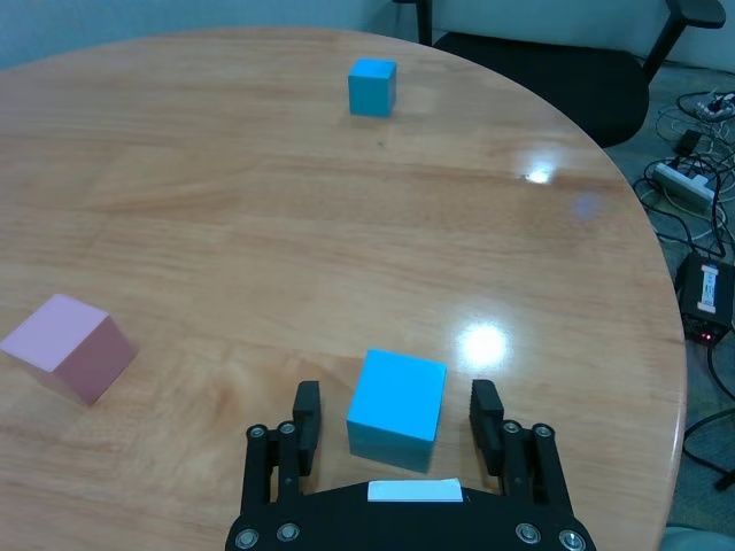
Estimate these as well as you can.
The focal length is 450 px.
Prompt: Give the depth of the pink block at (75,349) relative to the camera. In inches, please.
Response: 6.8 in

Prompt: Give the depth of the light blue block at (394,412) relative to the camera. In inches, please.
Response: 5.9 in

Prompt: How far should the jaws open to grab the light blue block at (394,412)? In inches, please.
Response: 1.2 in

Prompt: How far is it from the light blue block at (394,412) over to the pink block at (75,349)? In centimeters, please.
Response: 12.6 cm

